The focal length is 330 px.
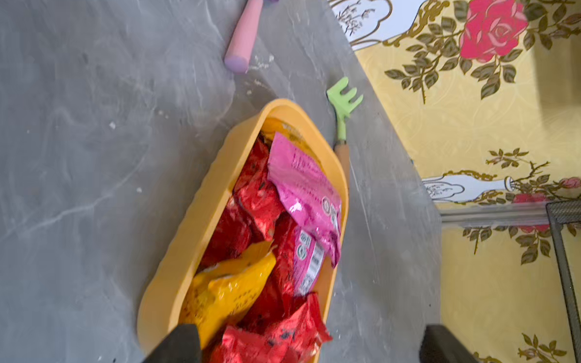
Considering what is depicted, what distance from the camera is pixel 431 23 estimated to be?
567 mm

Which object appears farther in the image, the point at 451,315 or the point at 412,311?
the point at 451,315

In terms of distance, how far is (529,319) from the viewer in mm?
769

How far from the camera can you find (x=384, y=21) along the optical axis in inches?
23.17

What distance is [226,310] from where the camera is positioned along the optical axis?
22.3cm

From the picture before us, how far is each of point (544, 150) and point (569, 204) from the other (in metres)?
0.186

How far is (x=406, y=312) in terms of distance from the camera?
25.91 inches

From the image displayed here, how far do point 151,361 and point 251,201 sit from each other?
16.4 cm

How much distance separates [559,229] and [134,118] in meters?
0.976

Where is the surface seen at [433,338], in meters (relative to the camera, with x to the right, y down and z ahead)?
(0.038, 0.039, 0.087)

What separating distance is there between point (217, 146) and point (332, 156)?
13.2 cm

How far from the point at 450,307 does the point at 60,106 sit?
37.51 inches

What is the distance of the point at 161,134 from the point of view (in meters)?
0.282

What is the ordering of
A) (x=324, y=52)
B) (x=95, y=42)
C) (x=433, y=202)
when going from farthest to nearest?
(x=433, y=202) → (x=324, y=52) → (x=95, y=42)

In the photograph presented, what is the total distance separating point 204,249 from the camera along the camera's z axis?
224 mm

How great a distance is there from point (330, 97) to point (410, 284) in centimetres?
42.6

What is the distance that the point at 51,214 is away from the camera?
21.7cm

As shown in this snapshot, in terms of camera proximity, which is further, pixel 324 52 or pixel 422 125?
pixel 422 125

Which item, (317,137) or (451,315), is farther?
(451,315)

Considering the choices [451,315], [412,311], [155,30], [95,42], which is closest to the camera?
[95,42]

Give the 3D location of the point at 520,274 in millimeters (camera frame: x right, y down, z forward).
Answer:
(594, 223, 825)

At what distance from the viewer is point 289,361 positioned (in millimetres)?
226

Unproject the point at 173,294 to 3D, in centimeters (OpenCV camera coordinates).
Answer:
(-7.2, 6.5, 21.0)
